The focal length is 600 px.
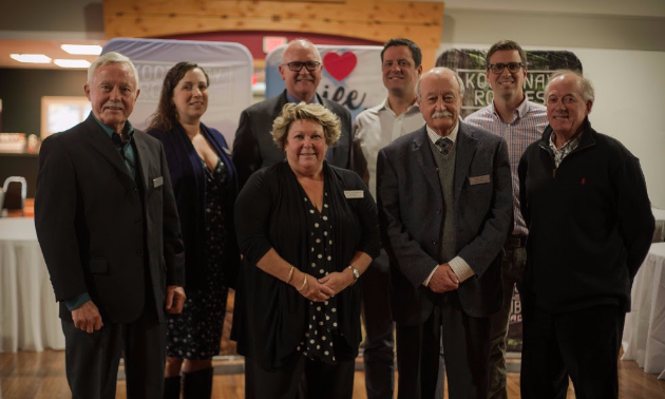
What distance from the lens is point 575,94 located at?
2484 mm

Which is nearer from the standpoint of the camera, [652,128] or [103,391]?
[103,391]

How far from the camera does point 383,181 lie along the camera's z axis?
2.61 m

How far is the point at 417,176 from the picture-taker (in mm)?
2521

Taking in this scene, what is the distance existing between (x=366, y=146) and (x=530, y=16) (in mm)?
4558

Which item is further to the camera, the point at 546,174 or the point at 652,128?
the point at 652,128

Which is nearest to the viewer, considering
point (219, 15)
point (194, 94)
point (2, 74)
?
point (194, 94)

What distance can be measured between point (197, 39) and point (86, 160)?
4.56 metres

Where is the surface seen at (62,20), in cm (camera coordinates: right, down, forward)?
(-282, -187, 630)

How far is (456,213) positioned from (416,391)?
0.76m

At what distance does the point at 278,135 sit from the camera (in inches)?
97.8

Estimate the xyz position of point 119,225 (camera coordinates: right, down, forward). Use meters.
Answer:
(-0.76, 0.09, 2.16)

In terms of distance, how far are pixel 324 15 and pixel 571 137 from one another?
442 cm

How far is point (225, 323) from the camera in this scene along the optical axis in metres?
4.34

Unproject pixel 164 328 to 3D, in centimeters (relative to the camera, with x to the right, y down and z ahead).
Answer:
(-66, 50, 235)

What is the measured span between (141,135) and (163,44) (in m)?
1.78

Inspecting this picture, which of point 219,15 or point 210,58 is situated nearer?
point 210,58

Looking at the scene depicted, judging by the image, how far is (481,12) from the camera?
263 inches

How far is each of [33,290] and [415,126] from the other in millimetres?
3092

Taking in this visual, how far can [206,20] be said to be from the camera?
20.8ft

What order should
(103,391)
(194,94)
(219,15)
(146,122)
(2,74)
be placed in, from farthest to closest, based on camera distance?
(2,74) → (219,15) → (146,122) → (194,94) → (103,391)

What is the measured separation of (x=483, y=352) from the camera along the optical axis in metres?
2.48

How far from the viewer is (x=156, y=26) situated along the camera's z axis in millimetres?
6207
